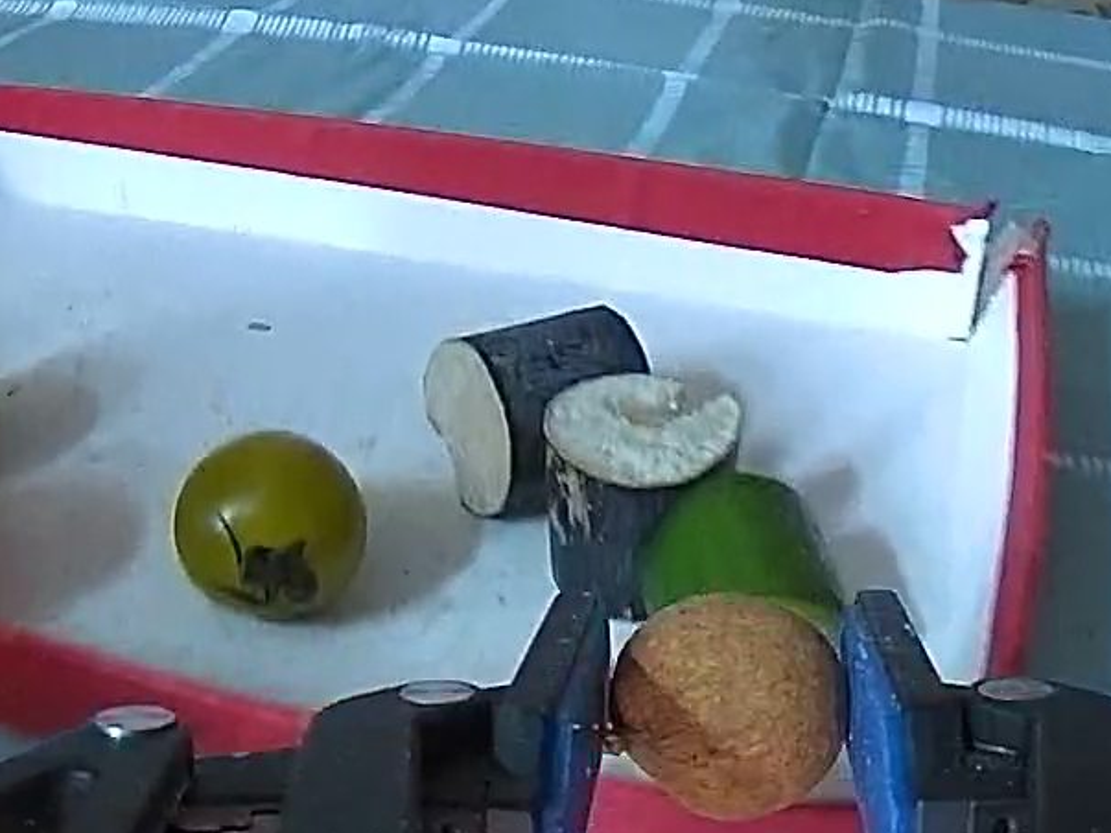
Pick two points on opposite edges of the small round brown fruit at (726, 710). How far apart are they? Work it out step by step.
True size ~ 2.2 cm
Edges: (720, 594), (732, 820)
Size in pixels = sqrt((732 - 720)**2 + (820 - 594)**2) = 226 px
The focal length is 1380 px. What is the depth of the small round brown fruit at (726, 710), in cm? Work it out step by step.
Distance from the camera = focal length * true size / size in pixels = 1380 * 2.2 / 226 = 13.4 cm
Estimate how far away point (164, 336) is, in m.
0.311
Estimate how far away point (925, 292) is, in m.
0.334
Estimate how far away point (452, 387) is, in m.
0.265
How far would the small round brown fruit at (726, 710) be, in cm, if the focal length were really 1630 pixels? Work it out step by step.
Distance from the camera = focal length * true size / size in pixels = 1630 * 2.2 / 226 = 15.9 cm
